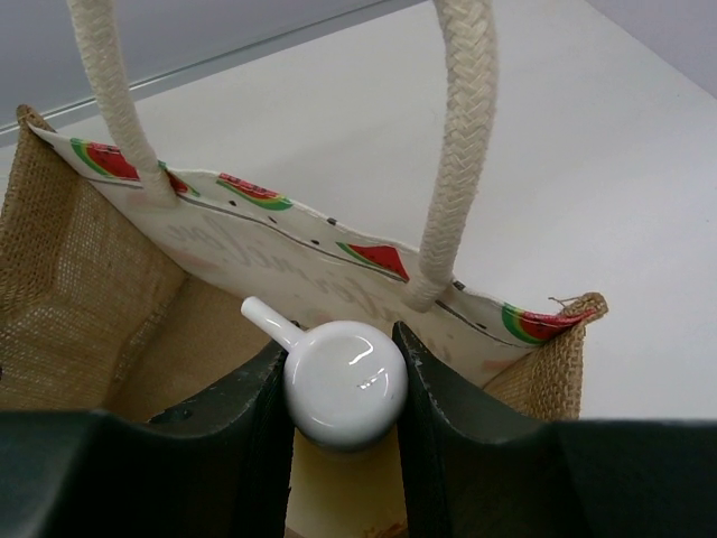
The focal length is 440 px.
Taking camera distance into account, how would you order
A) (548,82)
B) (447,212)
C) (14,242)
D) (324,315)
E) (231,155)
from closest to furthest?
1. (447,212)
2. (14,242)
3. (324,315)
4. (231,155)
5. (548,82)

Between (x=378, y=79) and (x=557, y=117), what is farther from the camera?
(x=378, y=79)

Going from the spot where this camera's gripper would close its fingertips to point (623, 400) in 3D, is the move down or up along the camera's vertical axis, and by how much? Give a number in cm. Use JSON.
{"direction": "down", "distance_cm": 5.7}

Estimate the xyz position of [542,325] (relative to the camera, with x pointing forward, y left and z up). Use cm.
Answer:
(14.2, -6.0, -1.7)

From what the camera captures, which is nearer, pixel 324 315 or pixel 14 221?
pixel 14 221

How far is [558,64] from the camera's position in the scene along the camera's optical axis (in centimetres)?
40.2

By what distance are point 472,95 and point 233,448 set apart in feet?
0.269

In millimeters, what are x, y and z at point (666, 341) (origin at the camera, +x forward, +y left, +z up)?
(278, -197, -44)

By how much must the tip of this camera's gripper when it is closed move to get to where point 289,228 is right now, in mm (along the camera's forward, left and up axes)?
(19, 23, 37)

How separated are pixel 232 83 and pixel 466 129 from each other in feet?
1.203

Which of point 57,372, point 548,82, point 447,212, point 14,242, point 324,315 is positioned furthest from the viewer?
point 548,82

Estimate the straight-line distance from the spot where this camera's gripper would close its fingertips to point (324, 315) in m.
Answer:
0.103

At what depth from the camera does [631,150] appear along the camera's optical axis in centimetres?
35.1

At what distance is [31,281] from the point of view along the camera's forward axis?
0.159 metres

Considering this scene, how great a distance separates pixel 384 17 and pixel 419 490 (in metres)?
0.469

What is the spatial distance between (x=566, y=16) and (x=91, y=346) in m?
0.500

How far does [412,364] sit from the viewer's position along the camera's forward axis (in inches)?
4.20

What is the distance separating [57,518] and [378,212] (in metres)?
0.308

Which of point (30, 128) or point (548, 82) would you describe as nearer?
point (30, 128)

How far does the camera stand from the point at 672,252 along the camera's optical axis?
0.307 meters

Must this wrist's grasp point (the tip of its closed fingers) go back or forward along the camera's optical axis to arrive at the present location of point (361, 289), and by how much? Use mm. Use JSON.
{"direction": "forward", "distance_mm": 44}

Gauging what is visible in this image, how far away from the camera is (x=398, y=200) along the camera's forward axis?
1.100 feet

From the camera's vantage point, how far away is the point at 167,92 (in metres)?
0.405

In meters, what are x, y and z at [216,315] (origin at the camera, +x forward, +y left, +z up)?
(0.291, 0.094, -0.028)

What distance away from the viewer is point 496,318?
14.9 centimetres

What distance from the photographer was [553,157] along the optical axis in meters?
0.350
